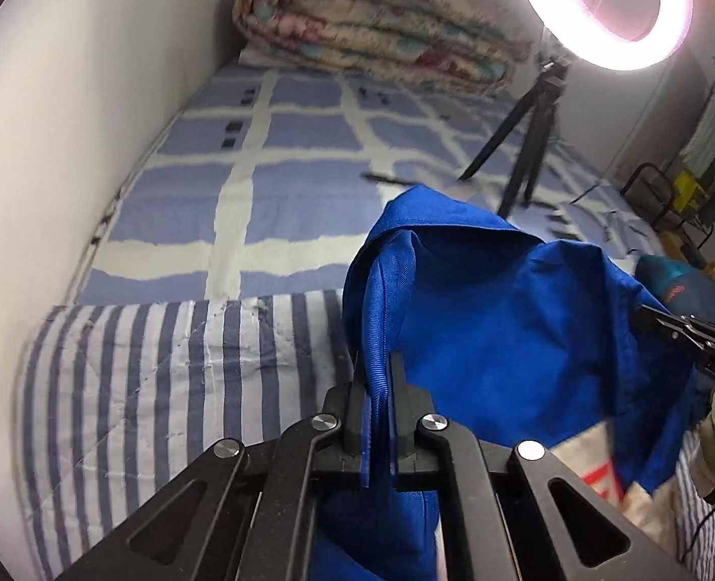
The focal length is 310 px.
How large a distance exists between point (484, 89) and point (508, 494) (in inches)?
36.03

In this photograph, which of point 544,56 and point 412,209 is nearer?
point 412,209

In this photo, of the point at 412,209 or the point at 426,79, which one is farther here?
the point at 426,79

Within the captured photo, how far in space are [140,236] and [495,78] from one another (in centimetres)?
87.5

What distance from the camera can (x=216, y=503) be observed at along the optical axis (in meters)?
0.05

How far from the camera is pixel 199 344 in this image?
16.2 centimetres

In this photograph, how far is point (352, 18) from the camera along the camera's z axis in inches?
18.44

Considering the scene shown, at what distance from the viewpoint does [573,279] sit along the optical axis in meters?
0.18

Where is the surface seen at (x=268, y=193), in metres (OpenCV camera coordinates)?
(-0.082, -0.088, 0.265)

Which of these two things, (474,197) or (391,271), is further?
(474,197)

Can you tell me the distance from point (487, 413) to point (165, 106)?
54.3 cm

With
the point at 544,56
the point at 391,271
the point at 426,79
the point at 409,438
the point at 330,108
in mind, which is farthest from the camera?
the point at 426,79

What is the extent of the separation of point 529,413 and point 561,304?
79mm

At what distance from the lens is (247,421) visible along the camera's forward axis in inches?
5.64

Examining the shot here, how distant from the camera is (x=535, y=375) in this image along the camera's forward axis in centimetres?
17.0

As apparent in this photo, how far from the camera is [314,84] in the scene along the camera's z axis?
488mm

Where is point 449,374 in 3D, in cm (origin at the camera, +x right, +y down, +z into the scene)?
(5.2, 4.8, 16.7)

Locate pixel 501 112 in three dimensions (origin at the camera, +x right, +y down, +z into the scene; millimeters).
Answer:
(384, -485, 669)

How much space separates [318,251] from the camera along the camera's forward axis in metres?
0.23

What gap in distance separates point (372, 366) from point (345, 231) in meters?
0.17

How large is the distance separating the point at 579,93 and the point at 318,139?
1651mm

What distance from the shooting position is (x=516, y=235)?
0.579 feet

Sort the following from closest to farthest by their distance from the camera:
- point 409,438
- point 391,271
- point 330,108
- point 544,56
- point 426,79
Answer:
point 409,438 → point 391,271 → point 544,56 → point 330,108 → point 426,79
